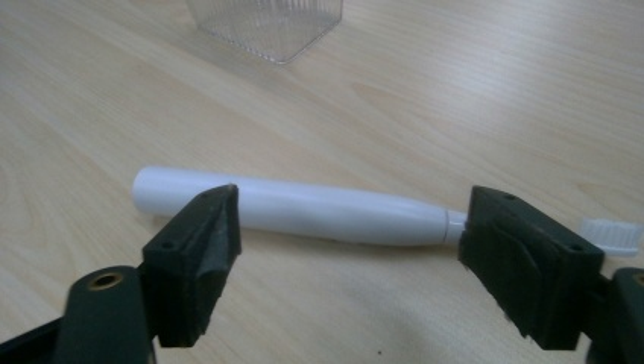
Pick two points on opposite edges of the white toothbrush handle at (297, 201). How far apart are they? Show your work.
Actual size: about 2.4 cm
Edges: (294, 233), (300, 183)
Size in the image = sqrt((300 - 294)^2 + (233 - 183)^2) = 50 px
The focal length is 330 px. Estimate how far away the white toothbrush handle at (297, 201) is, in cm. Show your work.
Distance = focal length * actual size / size in the image = 330 * 2.4 / 50 = 15.8 cm
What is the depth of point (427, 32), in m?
0.26
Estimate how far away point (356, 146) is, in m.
0.20
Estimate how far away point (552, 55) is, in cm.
23.9
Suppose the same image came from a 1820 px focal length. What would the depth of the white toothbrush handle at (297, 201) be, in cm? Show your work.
Distance = focal length * actual size / size in the image = 1820 * 2.4 / 50 = 87.4 cm
